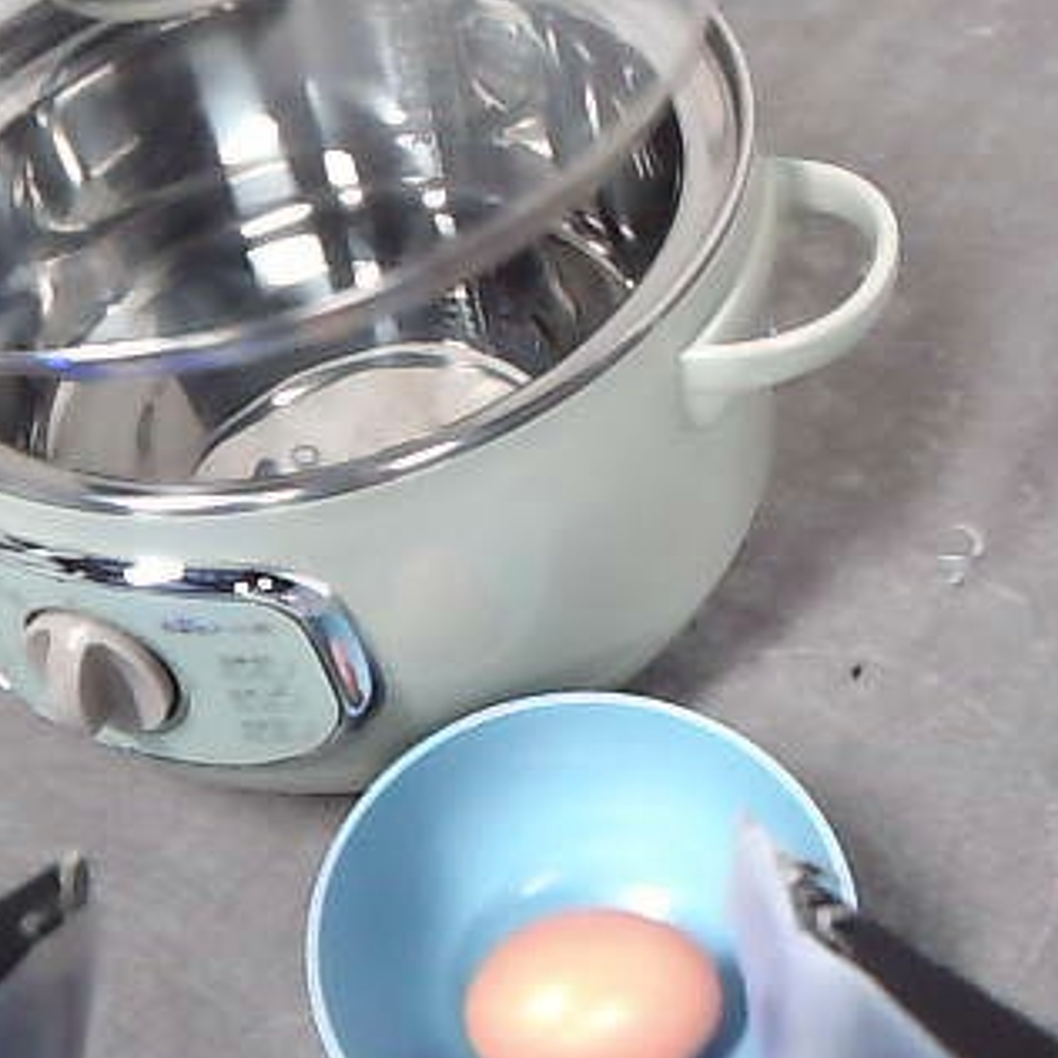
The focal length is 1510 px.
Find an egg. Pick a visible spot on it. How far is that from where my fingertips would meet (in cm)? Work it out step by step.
Where the fingertips would meet: at (427, 896), depth ≈ 13.4 cm
Egg: at (597, 1006), depth ≈ 33.6 cm
Forward = object depth - fingertip depth = 33.6 - 13.4 = 20.2 cm
Right of the fingertips ≈ 3.8 cm
Down from the fingertips ≈ 6.3 cm
Distance = √(forward² + right² + down²) = √(20.2² + 3.8² + 6.3²) = 21.5 cm
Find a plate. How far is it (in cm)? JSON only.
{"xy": [436, 848], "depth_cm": 37.3}
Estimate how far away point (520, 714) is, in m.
0.36
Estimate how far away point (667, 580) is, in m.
0.38
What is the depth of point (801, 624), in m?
0.44
